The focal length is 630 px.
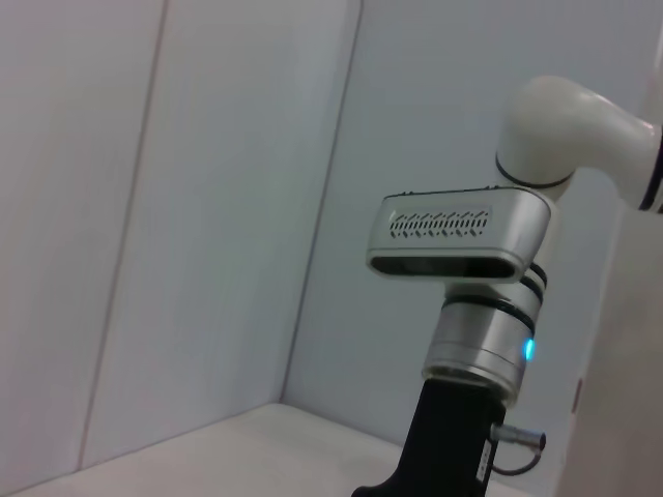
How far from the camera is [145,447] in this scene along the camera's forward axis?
0.674 metres

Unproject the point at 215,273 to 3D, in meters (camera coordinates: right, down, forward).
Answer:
(-0.125, 0.026, 0.726)

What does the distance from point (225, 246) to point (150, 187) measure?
0.153 metres

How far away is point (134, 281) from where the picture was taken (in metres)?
0.604

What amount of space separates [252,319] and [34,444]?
334 millimetres

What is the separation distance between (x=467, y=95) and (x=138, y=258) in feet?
1.676

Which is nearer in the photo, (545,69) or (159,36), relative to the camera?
(159,36)

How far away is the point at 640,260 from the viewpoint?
1.840 metres

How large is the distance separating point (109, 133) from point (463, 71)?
1.727ft

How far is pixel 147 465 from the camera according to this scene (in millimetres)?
637

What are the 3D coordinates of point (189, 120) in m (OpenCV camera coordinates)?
(-0.136, -0.131, 0.634)

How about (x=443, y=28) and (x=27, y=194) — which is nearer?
(x=27, y=194)

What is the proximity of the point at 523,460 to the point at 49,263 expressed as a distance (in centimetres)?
61.0

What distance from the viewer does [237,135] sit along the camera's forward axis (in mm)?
717

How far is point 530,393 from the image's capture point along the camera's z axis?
0.807 m

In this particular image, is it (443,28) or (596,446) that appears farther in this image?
(596,446)

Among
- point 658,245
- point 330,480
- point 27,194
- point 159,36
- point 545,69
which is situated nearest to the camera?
point 27,194

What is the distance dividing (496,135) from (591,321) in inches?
10.66

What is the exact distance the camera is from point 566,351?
2.614ft

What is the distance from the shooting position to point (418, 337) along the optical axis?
0.869 metres

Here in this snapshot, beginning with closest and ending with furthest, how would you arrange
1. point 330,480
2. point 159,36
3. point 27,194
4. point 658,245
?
point 27,194, point 159,36, point 330,480, point 658,245

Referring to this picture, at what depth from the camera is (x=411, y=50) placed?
2.981ft

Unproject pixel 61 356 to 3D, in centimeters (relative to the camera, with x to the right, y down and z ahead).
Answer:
(-22.3, 9.0, 53.9)
